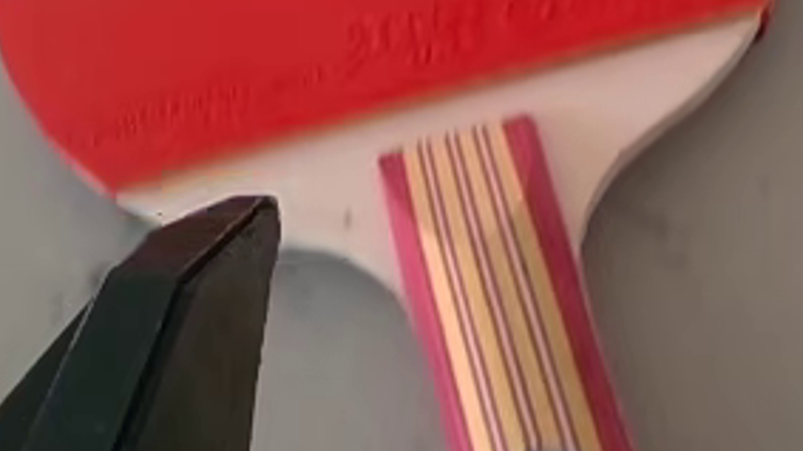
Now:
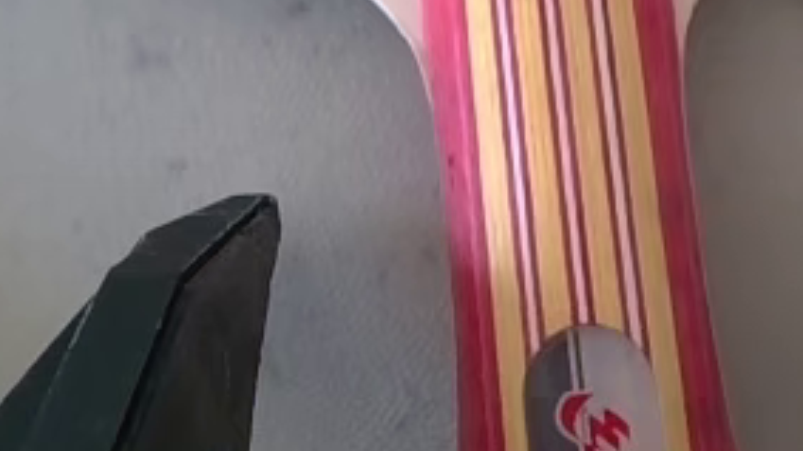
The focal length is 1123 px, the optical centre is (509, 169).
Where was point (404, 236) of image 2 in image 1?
[400, 442]
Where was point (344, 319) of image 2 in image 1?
out of view
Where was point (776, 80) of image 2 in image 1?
[647, 283]
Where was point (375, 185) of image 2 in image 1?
[375, 409]
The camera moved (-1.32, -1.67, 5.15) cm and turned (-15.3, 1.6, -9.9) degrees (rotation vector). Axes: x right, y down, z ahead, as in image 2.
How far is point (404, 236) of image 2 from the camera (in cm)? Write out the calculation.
In image 1: (400, 442)
Lens distortion: small
Corrected for the turn = (400, 442) rotated by (15.3, -1.6, 9.9) degrees = (353, 114)
Disparity in y = 114 - 236 = -122 px
Pixels from centre = 114 - 169 = -55 px
Depth = (focal length × move down - pixels from centre × move ahead) / disparity = (1123 × (-1.67) - (-55) × 5.15) / (-122) = (-1875.41 - (-283.25)) / (-122) = -1592.16 / (-122) = 13.1 cm
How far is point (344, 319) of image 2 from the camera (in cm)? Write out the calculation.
In image 1: out of view, so can't triangulate
Depth by eye ≈ 12.9 cm
